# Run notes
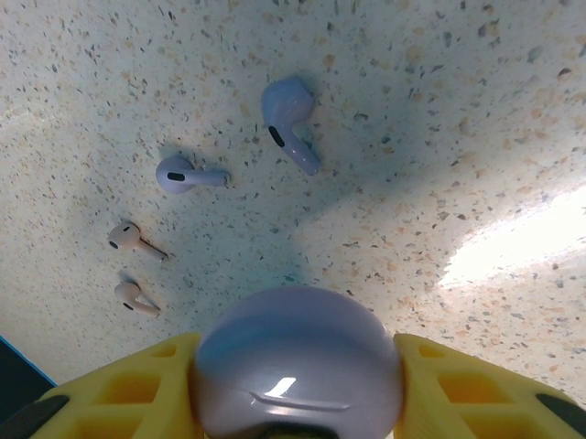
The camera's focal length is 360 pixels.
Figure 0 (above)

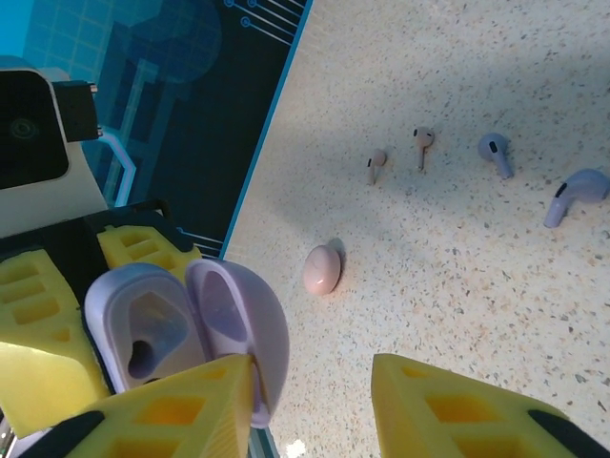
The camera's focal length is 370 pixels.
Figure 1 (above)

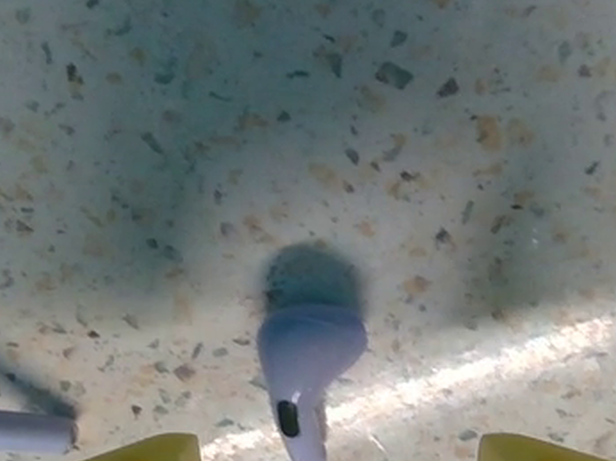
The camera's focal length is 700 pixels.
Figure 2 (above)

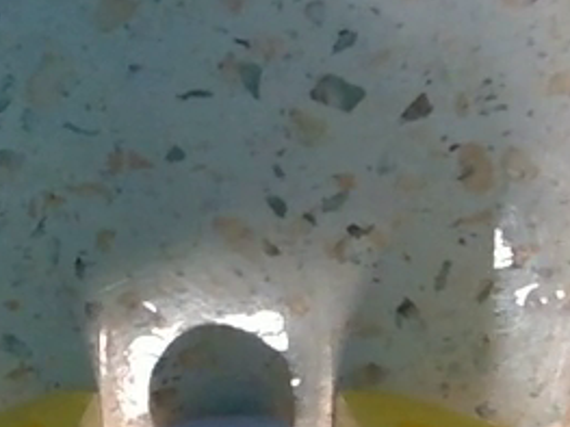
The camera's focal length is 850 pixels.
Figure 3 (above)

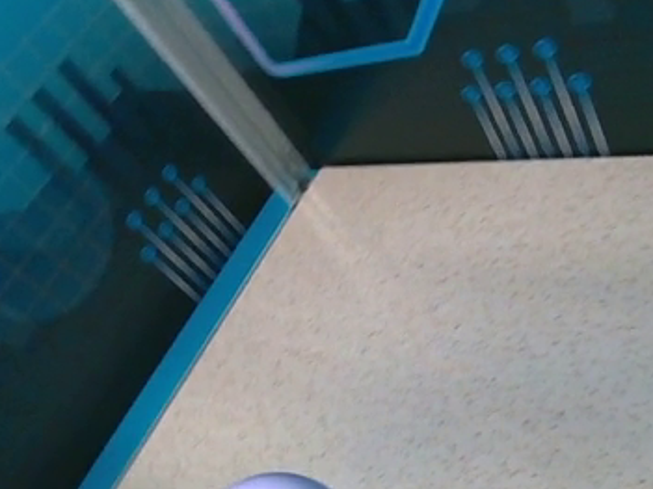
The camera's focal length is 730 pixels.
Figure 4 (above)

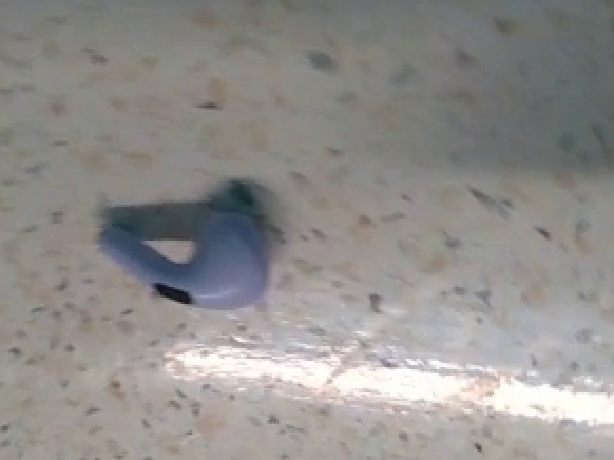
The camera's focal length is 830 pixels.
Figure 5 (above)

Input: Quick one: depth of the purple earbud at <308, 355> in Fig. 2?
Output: 9.9 centimeters, roughly.
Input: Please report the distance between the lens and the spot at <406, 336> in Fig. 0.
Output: Maybe 8.8 centimeters.
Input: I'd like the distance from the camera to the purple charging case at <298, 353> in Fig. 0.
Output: About 6.7 centimeters.
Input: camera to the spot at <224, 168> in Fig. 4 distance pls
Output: About 93.9 centimeters from the camera.
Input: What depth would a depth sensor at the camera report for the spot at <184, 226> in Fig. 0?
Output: That's 18.1 centimeters.
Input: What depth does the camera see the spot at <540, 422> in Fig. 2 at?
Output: 11.6 centimeters.
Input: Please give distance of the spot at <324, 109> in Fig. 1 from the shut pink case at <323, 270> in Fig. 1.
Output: Approximately 24.1 centimeters.
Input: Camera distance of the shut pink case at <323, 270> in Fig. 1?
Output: Its depth is about 34.9 centimeters.
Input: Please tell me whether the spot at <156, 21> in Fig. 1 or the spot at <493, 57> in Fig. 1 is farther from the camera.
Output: I think the spot at <156, 21> in Fig. 1.
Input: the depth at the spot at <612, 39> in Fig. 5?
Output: The spot at <612, 39> in Fig. 5 sits about 12.3 centimeters away.
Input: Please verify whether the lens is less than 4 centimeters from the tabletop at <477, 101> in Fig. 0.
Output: No
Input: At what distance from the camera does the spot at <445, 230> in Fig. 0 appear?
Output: Depth: 12.1 centimeters.
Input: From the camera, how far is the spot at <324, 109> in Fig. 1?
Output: 48.8 centimeters or so.
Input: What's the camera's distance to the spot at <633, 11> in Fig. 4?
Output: 57.1 centimeters.
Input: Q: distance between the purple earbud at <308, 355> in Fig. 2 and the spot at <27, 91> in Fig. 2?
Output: Close to 5.5 centimeters.
